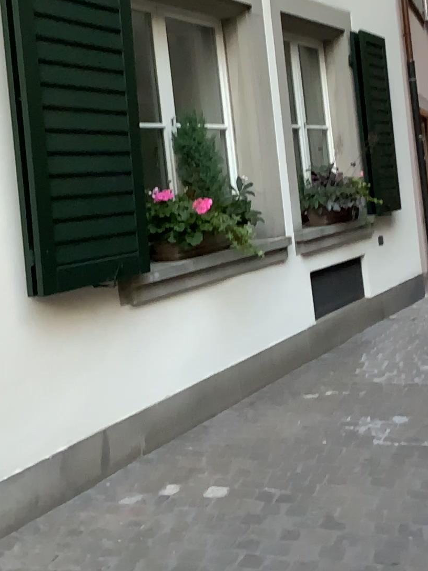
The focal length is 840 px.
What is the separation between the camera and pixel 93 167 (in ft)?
11.9

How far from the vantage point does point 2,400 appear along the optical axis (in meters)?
3.33

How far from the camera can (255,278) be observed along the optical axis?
4988 millimetres

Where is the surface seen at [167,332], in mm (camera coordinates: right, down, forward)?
(-234, 241, 4354)

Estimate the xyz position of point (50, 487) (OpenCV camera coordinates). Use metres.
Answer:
(-0.66, 0.81, 3.50)

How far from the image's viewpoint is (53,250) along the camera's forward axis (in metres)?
3.48

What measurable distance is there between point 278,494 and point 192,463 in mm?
575

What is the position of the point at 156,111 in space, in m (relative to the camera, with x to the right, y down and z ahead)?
(-0.33, -0.99, 4.74)

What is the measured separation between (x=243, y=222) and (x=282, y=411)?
111 centimetres

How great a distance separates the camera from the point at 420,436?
3939 mm

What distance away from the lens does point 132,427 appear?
4015mm

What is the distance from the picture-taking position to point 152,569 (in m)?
2.87

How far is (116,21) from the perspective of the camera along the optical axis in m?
3.71

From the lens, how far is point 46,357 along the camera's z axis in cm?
354
